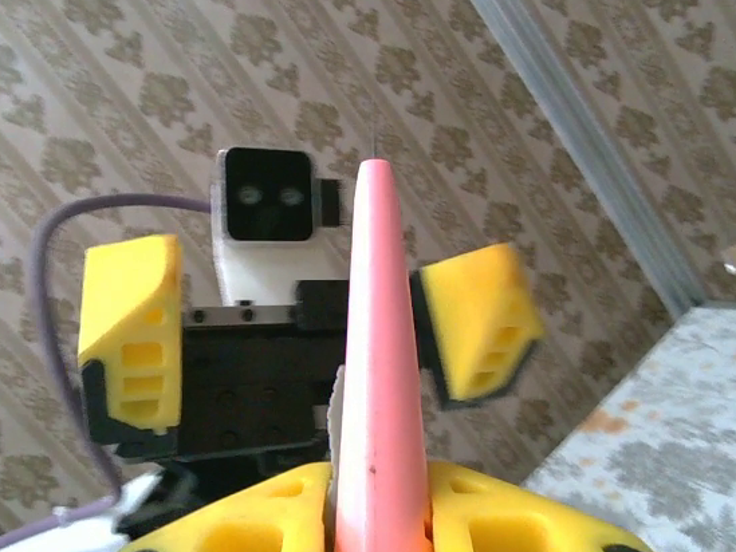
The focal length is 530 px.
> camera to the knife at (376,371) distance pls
Estimated at 8.3 cm.
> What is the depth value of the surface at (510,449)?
The camera is 79.6 cm from the surface at (510,449).
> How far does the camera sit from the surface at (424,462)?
Roughly 7.7 cm from the viewpoint.
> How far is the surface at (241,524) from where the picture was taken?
Estimated at 7.1 cm.
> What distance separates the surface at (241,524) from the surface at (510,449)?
Looks like 79.8 cm.
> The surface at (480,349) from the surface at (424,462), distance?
roughly 10.8 cm
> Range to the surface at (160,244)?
13.2 cm or so.
